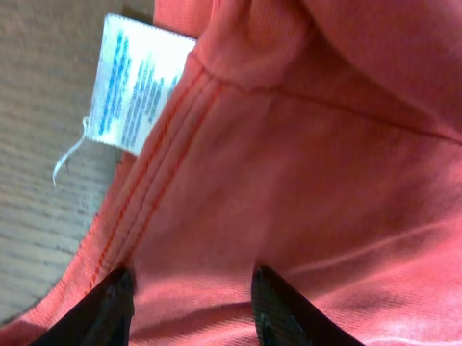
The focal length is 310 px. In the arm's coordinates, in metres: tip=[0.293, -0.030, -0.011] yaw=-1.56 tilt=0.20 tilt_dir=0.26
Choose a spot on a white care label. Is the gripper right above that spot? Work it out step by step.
White care label: at (144, 51)
Where the gripper would land: (189, 284)
Error right in the picture ≈ -0.012 m
Error up in the picture ≈ 0.066 m
Picture right, in the arm's axes = (cos(yaw), sin(yaw)) = (cos(-1.56), sin(-1.56)) = (0.011, -1.000)
Picture up, in the arm's axes = (-sin(yaw), cos(yaw)) = (1.000, 0.011)
Move = error right × picture right + error up × picture up = -0.012 × (0.011, -1.000) + 0.066 × (1.000, 0.011) = (0.066, 0.013) m
New position = tip + move = (0.293, -0.030) + (0.066, 0.013) = (0.359, -0.017) m
Distance to move = √(0.066² + 0.013²) = 0.067 m
Lined up (within 0.02 m)? 0.067 ≥ 0.02, so no
